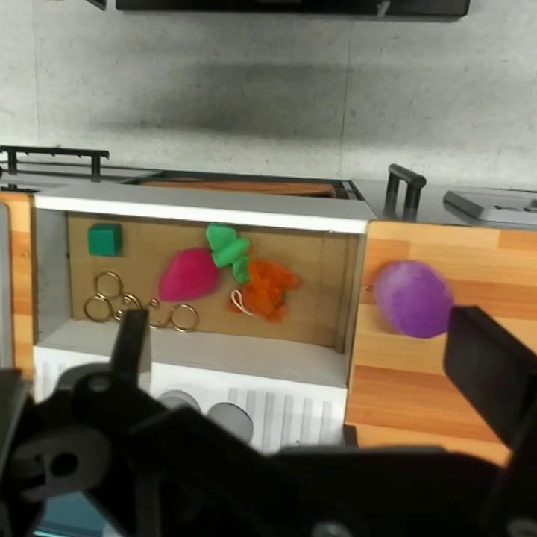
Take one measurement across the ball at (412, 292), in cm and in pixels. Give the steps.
Physical size ≈ 6.3 cm
Edges: (402, 334), (421, 262)
Apparent size = sqrt((421 - 402)^2 + (334 - 262)^2) = 74 px
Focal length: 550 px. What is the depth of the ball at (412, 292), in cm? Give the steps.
Depth = focal length * physical size / apparent size = 550 * 6.3 / 74 = 46.8 cm
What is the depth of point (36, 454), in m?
0.107
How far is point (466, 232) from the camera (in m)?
0.471
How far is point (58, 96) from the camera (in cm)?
113.0
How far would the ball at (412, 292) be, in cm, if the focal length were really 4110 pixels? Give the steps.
Depth = focal length * physical size / apparent size = 4110 * 6.3 / 74 = 349.9 cm
